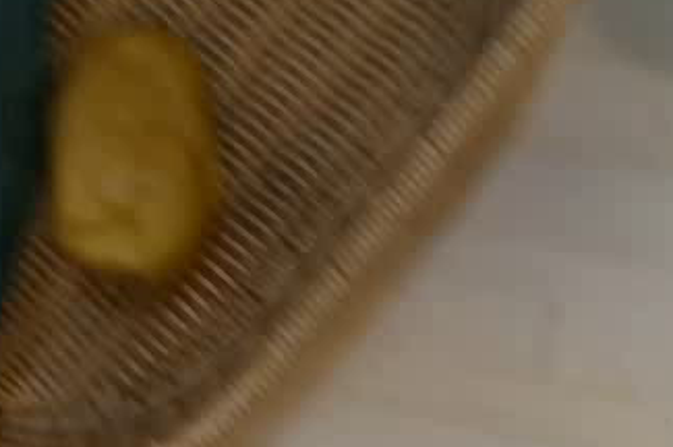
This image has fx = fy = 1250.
Counting pixel columns from the left edge, does the yellow-brown potato come after the middle column?
Answer:
no
The yellow-brown potato gets reached by a sideways scan starting at the image centre if the scan goes which way, left or right?
Answer:
left
